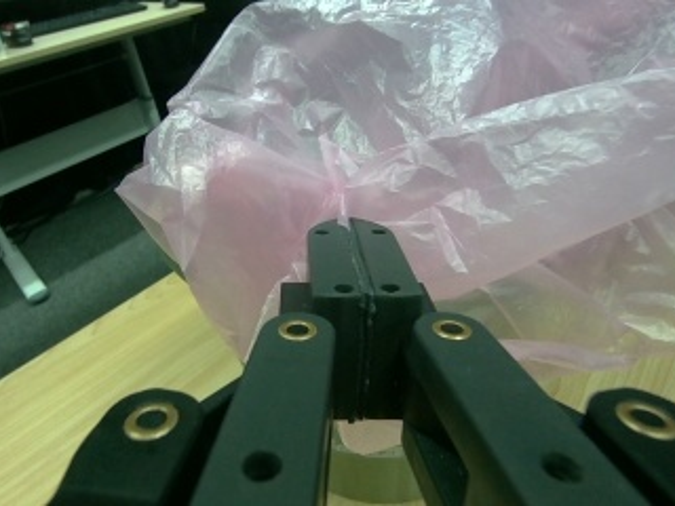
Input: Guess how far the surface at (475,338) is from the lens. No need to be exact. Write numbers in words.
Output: seven centimetres
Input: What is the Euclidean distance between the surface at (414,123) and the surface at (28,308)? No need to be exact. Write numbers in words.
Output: one hundred sixty-eight centimetres
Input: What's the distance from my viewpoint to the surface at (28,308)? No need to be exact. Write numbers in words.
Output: one hundred forty-six centimetres
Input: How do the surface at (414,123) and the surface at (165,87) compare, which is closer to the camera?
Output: the surface at (414,123)
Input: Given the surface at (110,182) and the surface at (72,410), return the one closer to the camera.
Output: the surface at (72,410)
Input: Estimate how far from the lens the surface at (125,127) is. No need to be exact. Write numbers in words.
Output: one hundred ninety centimetres
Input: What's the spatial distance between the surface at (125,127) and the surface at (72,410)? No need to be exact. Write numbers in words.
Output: one hundred eighty-one centimetres
